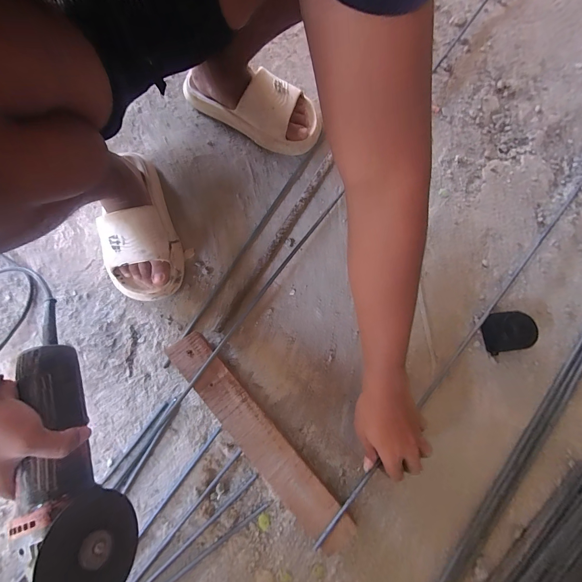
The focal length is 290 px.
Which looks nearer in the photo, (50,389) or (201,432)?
(50,389)

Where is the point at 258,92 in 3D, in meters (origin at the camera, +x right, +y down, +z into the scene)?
(-0.055, -0.342, 0.493)

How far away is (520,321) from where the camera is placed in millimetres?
454

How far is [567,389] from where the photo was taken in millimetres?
468

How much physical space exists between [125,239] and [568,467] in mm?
772

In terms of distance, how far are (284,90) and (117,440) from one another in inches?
25.47

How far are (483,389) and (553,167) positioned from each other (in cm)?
44.6

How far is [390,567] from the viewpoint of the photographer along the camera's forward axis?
0.423 meters

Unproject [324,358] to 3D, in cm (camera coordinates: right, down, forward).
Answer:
(5.5, 11.1, 47.4)

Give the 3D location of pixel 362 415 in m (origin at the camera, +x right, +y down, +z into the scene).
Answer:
(0.095, 0.167, 0.382)

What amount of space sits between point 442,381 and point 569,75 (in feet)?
2.183

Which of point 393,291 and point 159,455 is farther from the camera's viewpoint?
point 159,455

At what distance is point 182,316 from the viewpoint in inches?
19.04

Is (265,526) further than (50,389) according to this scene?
Yes

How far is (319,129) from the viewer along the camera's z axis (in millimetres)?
522

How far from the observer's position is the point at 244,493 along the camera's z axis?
0.441 metres

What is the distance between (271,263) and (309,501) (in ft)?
1.187

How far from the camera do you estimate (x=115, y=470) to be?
0.434 meters

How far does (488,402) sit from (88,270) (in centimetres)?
69.9

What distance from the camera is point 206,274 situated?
1.635 feet

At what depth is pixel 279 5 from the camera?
0.967 feet
